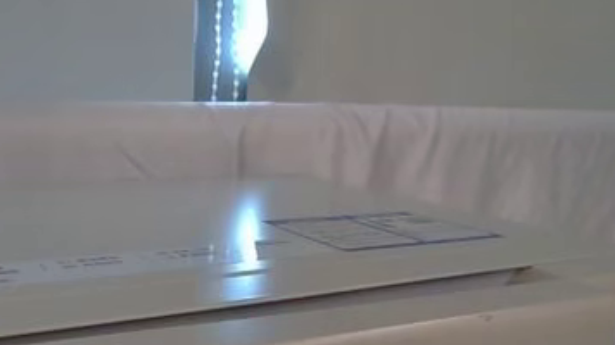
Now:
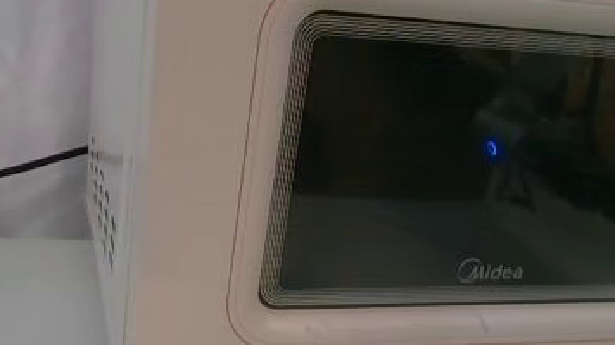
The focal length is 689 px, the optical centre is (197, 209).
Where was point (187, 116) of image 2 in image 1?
out of view
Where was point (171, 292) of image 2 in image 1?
out of view
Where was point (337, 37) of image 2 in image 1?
out of view
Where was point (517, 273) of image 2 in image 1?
out of view
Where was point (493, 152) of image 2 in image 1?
out of view
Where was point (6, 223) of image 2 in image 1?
out of view
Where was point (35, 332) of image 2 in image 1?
out of view
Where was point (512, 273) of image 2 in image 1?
out of view
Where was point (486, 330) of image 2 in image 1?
out of view
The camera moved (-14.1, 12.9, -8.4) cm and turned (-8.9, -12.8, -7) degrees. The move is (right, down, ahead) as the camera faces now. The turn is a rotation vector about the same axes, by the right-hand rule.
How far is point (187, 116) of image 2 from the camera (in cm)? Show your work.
Match in image 1: out of view, so can't triangulate
Depth ≈ 24.8 cm
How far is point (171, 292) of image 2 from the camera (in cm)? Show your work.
Match in image 1: out of view, so can't triangulate
Depth ≈ 27.4 cm
